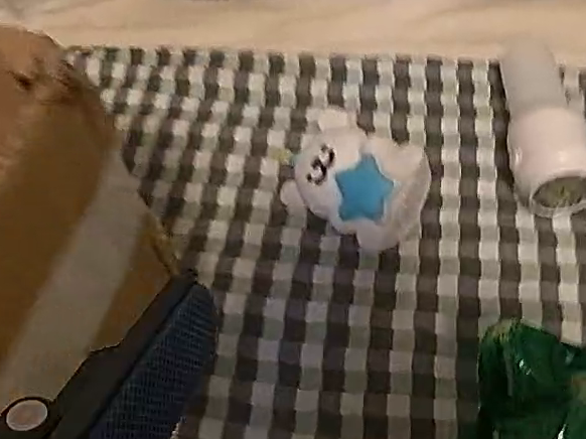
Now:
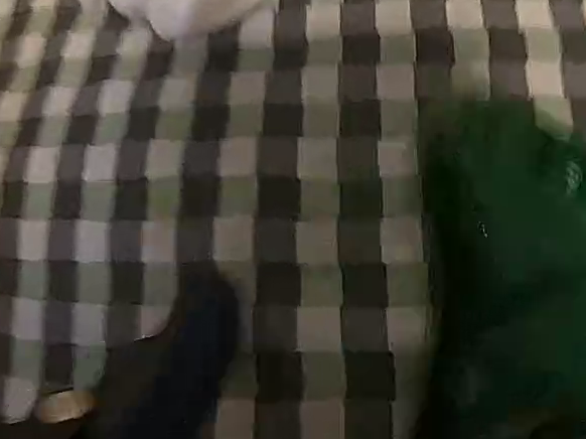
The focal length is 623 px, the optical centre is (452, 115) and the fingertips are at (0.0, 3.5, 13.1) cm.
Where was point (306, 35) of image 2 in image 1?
[439, 256]
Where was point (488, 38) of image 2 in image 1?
[540, 269]
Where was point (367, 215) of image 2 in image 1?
[470, 357]
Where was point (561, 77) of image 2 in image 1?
[577, 292]
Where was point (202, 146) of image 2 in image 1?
[381, 311]
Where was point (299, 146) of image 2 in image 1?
[436, 317]
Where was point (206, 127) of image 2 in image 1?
[383, 301]
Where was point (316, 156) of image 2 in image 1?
[445, 323]
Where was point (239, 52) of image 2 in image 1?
[399, 261]
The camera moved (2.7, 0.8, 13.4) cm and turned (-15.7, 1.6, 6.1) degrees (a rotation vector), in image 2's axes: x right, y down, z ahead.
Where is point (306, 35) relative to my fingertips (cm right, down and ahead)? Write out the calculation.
Match in image 1: (439, 256)
Lens distortion: small
Without the rotation = (439, 256) rotated by (15.7, -1.6, -6.1) degrees = (428, 85)
Disparity in x = 428 - 306 = 122 px
Pixels from centre = 428 - 452 = -24 px
Depth = (focal length * move right - pixels from centre * move ahead) / disparity = (623 * 2.7 - (-24) * 13.4) / 122 = (1682.1 - (-321.6)) / 122 = 2003.7 / 122 = 16.4 cm
Right of the camera = (x - centre x) * depth / focal length = (306 - 452) * 16.4 / 623 = -3.8 cm
Down from the camera = (y - centre y) * depth / focal length = (35 - 115) * 16.4 / 623 = -2.1 cm
From the fingertips = (right, down, depth) - fingertips = (-3.8, -2.1, 16.4) - (0.0, 3.5, 13.1) = (-3.8, -5.6, 3.3) cm
Would closing now pinch that exact spot? no
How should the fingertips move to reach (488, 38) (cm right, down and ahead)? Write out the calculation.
Match in image 1: (540, 269)
Lens distortion: too large to triangulate
Depth by eye ≈ 16.1 cm
Right of the camera = (x - centre x) * depth / focal length = (488 - 452) * 16.1 / 623 = 0.9 cm
Down from the camera = (y - centre y) * depth / focal length = (38 - 115) * 16.1 / 623 = -2.0 cm
From the fingertips = (right, down, depth) - fingertips = (0.9, -2.0, 16.1) - (0.0, 3.5, 13.1) = (0.9, -5.5, 3.0) cm
Would closing now pinch that exact spot? no
